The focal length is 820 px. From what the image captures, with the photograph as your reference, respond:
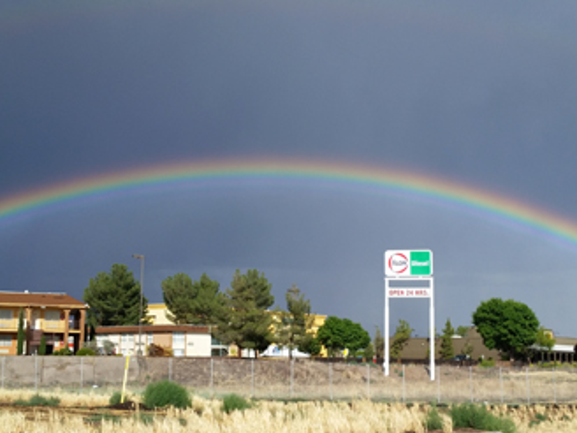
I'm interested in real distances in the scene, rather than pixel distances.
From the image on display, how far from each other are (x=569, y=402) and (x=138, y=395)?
23.6 meters

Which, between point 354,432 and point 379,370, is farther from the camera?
point 379,370

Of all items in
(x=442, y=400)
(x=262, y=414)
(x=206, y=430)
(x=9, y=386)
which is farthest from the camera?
(x=9, y=386)

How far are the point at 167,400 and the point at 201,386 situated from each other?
24.1m

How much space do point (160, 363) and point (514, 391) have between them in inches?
945

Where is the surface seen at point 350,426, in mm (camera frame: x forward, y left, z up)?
(17378, -1343, -4519)

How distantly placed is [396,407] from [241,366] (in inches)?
1457

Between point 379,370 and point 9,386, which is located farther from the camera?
point 379,370

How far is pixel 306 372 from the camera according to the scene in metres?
62.8

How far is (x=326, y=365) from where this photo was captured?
65635mm

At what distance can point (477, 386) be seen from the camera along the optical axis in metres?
53.4

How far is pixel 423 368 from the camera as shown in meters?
72.2

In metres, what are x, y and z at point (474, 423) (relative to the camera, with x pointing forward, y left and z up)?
(21.09, -4.88, -5.43)

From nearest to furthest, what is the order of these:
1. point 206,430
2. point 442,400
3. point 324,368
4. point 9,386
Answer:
point 206,430 < point 442,400 < point 9,386 < point 324,368

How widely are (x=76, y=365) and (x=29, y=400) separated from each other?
20069mm

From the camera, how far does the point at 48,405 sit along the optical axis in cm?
3218

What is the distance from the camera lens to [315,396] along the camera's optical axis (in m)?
44.9

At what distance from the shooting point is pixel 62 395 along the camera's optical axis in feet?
132

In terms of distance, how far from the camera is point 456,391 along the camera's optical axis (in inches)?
1867

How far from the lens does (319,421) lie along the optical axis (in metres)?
17.3

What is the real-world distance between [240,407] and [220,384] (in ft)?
88.9

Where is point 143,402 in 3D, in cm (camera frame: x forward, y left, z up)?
(3058, 540, -693)

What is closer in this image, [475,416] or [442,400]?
[475,416]
